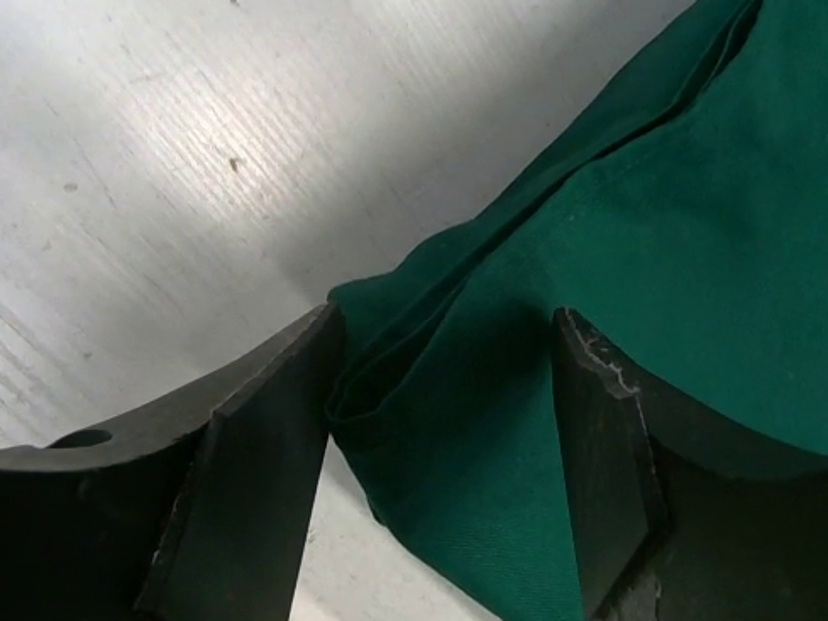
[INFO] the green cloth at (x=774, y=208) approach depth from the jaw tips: 0.067 m
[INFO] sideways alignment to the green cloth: 0.105 m right
